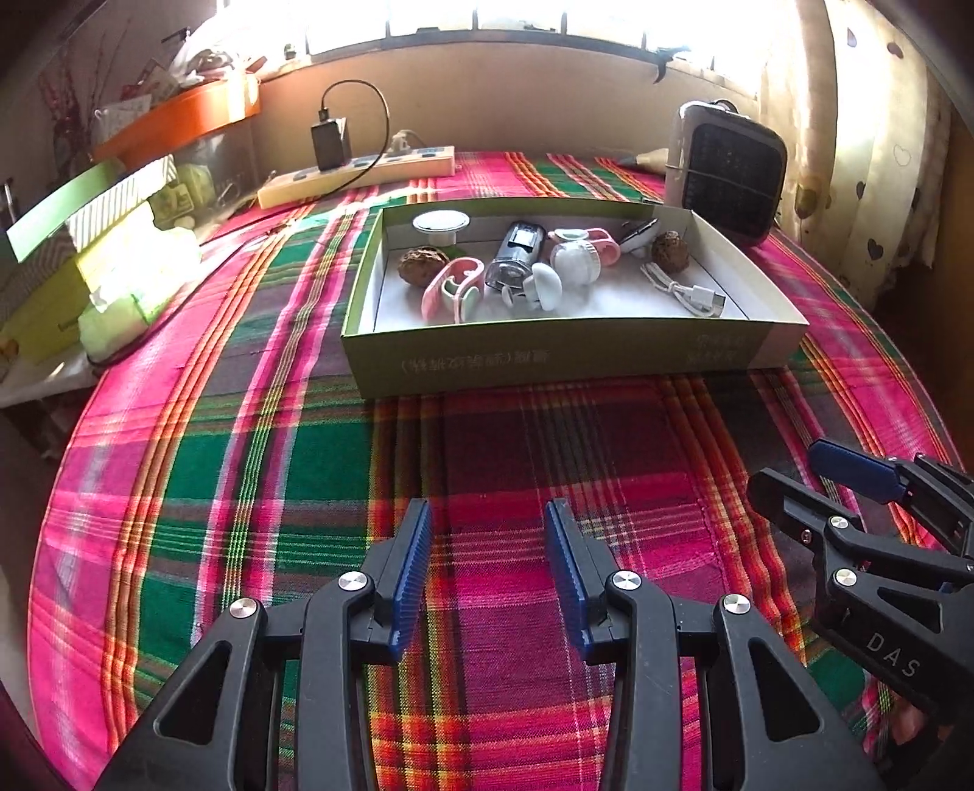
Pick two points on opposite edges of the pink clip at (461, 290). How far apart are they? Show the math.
Real span ≈ 2.8 cm
Edge pixels: (427, 287), (482, 293)
Span in pixels = √((482 − 427)² + (293 − 287)²) = 55 px
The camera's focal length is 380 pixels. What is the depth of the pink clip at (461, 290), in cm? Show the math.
Depth = focal length × real span ÷ span in pixels = 380 × 2.8 ÷ 55 = 19.3 cm
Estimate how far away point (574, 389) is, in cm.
16.5
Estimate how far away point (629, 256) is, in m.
0.24
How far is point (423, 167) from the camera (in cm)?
36.4
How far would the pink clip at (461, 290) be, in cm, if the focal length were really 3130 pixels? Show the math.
Depth = focal length × real span ÷ span in pixels = 3130 × 2.8 ÷ 55 = 159.3 cm
